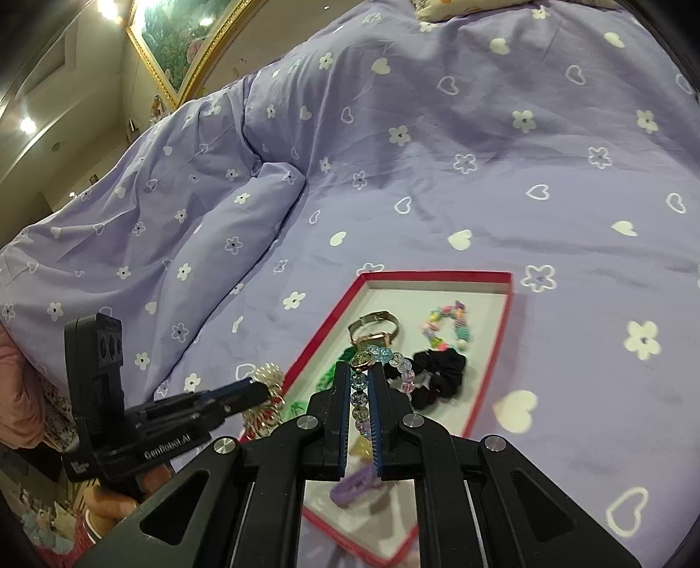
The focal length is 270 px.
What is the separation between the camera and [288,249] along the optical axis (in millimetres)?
602

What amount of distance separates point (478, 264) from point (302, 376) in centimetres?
26.2

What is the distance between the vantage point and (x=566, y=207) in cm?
26.1

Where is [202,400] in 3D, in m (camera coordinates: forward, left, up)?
(0.182, 0.124, -0.081)

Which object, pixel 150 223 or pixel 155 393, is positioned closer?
pixel 155 393

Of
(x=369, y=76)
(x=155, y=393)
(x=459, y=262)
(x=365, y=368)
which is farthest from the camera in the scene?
(x=155, y=393)

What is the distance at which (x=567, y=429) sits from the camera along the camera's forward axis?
138mm

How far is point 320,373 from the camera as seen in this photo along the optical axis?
1.031ft

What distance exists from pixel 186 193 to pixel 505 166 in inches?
32.28

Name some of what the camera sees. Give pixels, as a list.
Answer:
- glass bead bracelet (383, 353)

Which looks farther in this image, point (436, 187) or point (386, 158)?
point (386, 158)

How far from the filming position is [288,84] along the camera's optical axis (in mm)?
499

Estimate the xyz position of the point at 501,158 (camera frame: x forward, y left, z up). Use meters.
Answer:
(0.357, -0.243, 0.237)

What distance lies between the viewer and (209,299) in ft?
1.861

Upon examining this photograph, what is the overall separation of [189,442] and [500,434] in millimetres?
215

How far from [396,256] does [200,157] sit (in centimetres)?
74.9

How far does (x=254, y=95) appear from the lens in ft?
2.022

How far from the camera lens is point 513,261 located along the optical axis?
0.940 feet
